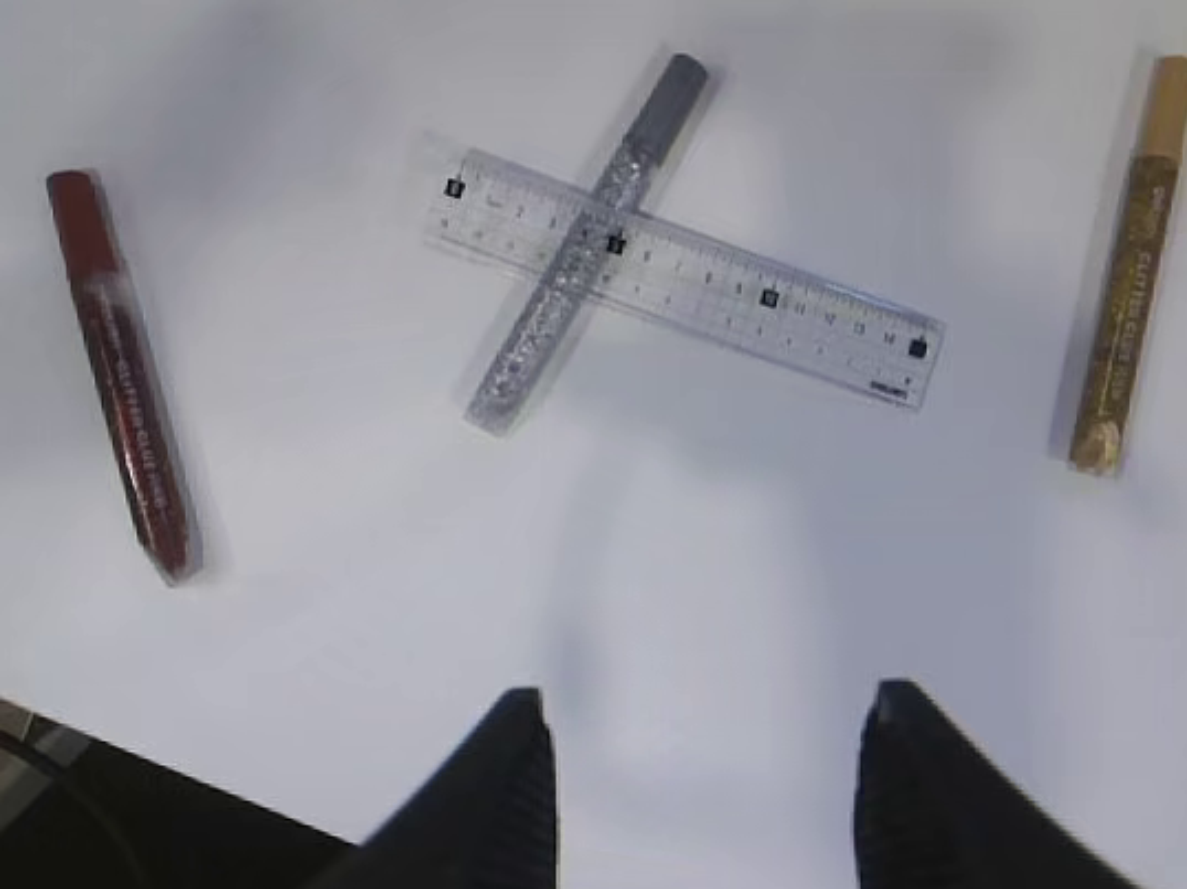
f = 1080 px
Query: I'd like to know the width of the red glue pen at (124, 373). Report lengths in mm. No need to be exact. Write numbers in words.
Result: Eighteen millimetres.
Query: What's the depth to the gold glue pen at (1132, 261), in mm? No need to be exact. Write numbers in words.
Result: Three hundred thirty-four millimetres.
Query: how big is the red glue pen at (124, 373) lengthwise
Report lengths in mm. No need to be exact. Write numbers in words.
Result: One hundred thirty-one millimetres.
